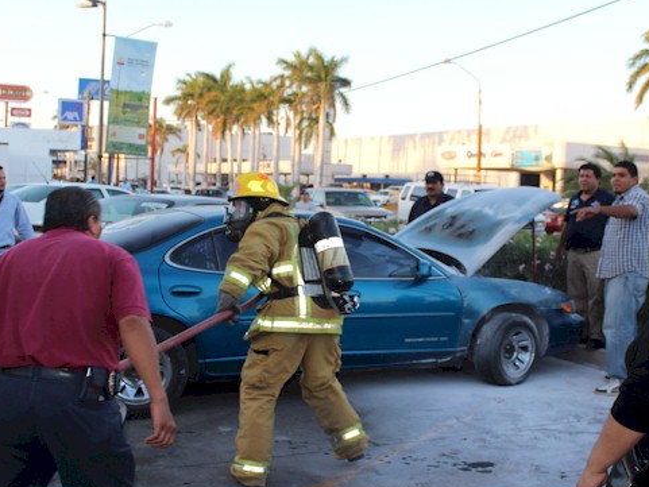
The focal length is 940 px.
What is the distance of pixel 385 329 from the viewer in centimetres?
683

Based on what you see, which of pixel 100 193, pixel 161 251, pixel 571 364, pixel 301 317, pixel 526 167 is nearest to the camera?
pixel 301 317

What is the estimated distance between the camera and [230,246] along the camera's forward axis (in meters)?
6.63

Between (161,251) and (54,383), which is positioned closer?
(54,383)

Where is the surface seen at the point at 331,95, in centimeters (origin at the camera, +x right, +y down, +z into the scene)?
(40, -868, 5488)

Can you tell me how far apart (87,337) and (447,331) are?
4.29 m

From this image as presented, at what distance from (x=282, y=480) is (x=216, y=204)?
366cm

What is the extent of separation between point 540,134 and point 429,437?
56.2 meters

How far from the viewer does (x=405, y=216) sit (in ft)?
99.7

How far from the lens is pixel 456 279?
730cm

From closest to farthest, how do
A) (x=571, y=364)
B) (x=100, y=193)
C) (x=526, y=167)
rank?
(x=571, y=364) < (x=100, y=193) < (x=526, y=167)

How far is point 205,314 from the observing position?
6.23 meters

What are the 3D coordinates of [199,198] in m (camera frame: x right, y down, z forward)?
(-1.56, -0.55, 11.75)

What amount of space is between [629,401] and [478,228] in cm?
561

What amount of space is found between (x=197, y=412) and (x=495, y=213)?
3303 mm

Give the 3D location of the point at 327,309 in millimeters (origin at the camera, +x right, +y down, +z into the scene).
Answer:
(15, 357, 5076)

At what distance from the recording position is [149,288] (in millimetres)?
6168

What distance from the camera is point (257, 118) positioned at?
2520 inches

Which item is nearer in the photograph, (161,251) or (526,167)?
(161,251)

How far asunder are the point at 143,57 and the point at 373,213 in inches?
328

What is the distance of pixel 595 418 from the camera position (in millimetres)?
6376

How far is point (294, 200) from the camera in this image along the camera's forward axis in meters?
28.3

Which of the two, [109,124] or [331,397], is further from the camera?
[109,124]
